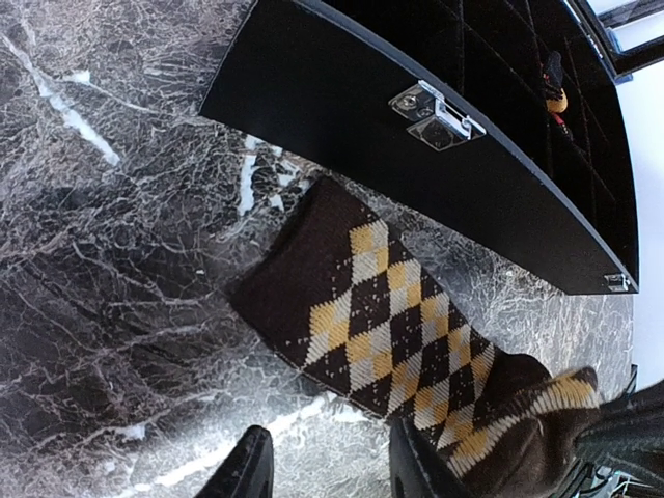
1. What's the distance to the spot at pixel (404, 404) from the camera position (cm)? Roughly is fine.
Approximately 17 centimetres.
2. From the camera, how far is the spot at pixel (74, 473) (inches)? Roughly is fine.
Estimated at 4 inches.
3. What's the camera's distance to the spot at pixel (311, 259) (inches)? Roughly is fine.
It's 6 inches away.
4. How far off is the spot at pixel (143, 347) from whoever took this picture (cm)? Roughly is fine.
The depth is 12 centimetres.
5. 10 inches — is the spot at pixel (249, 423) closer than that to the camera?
yes
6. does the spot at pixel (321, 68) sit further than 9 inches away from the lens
no
